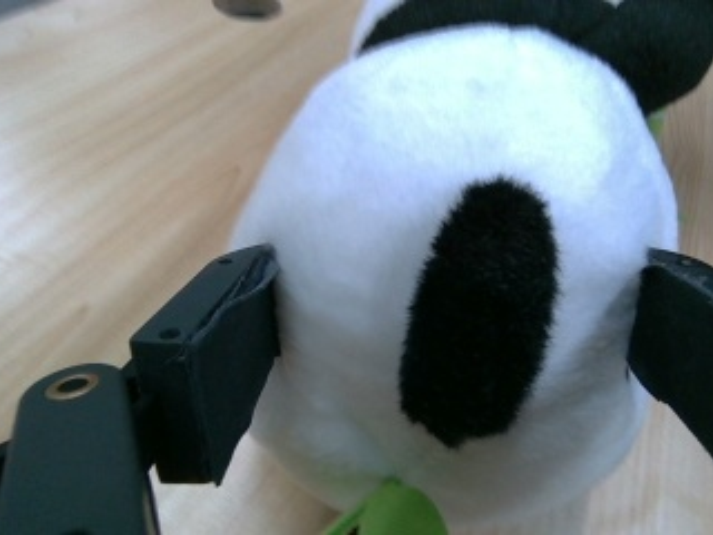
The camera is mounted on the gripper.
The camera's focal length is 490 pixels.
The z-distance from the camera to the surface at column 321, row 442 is 102 mm.
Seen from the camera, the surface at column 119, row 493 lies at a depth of 51 mm.
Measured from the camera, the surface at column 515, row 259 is 79 mm away.
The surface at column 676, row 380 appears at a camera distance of 75 mm.
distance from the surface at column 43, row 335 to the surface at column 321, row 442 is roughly 141 mm
